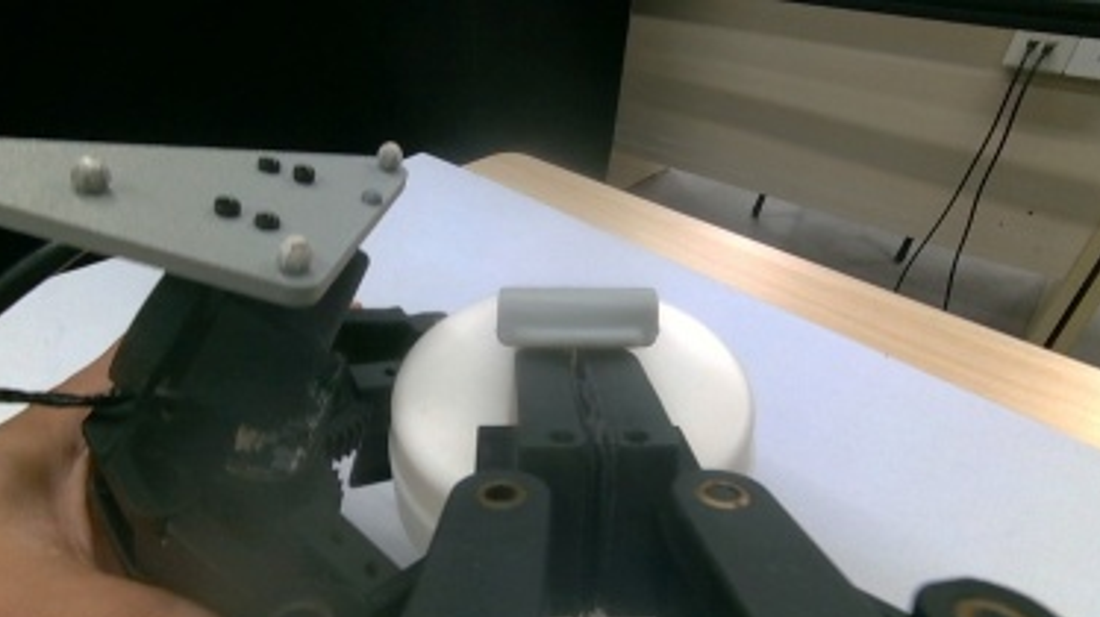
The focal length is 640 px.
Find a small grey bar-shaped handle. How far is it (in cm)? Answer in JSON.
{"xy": [577, 315], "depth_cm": 11.0}
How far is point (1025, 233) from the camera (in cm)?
116.6
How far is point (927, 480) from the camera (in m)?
0.261
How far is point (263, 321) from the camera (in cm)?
11.4
